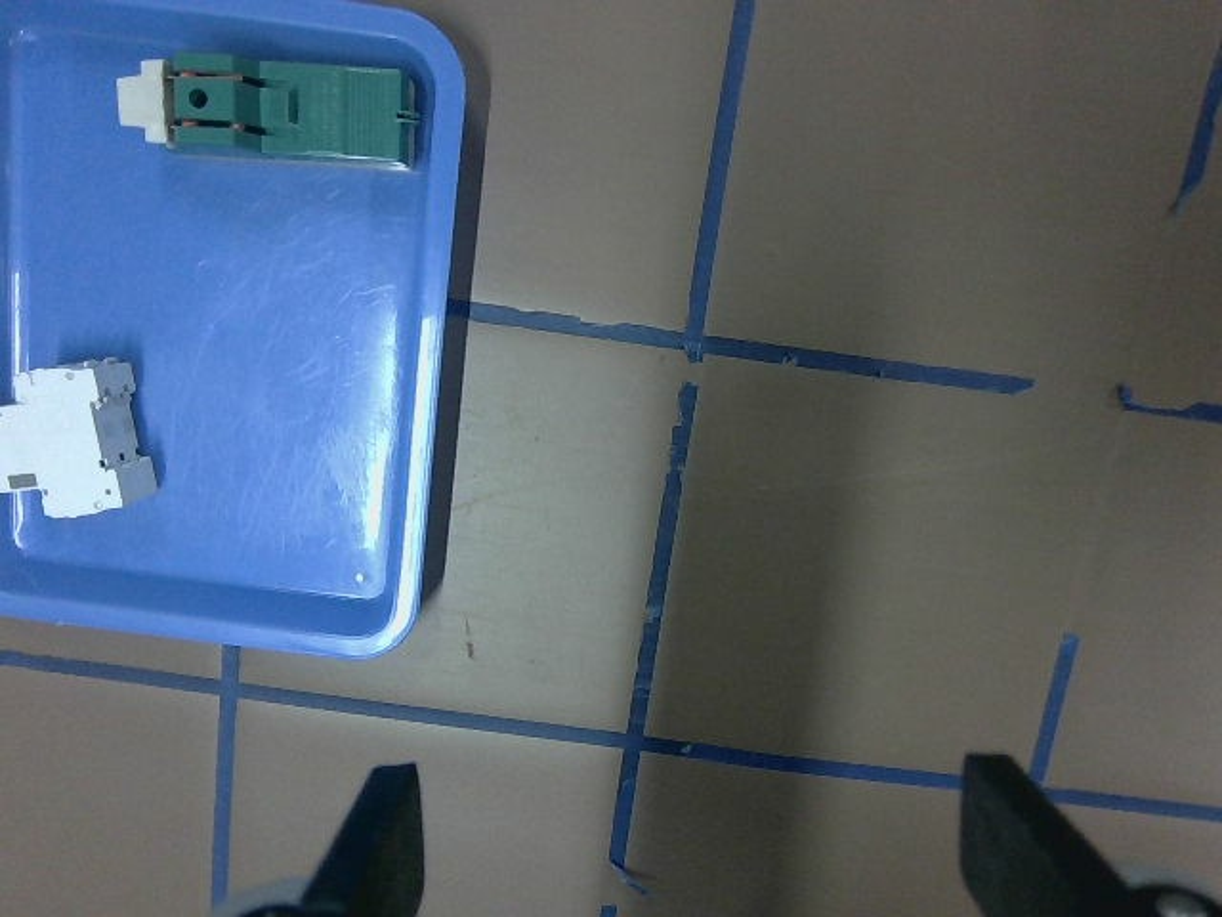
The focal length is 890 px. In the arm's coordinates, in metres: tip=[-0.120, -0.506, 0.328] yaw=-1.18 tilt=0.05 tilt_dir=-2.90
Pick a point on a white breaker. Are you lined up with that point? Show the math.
White breaker: pixel (69, 444)
Spot straight below the gripper: (646, 469)
Error right in the picture ≈ -0.299 m
Error up in the picture ≈ 0.026 m
Picture right, in the arm's axes = (cos(yaw), sin(yaw)) = (cos(-1.18), sin(-1.18)) = (0.381, -0.925)
Picture up, in the arm's axes = (-sin(yaw), cos(yaw)) = (0.925, 0.381)
Move = error right × picture right + error up × picture up = -0.299 × (0.381, -0.925) + 0.026 × (0.925, 0.381) = (-0.090, 0.286) m
Goal = tip + move = (-0.120, -0.506) + (-0.090, 0.286) = (-0.210, -0.220) m
Length of the move = √((-0.090)² + 0.286²) = 0.300 m
Lined up (within 0.02 m)? 0.300 ≥ 0.02, so no
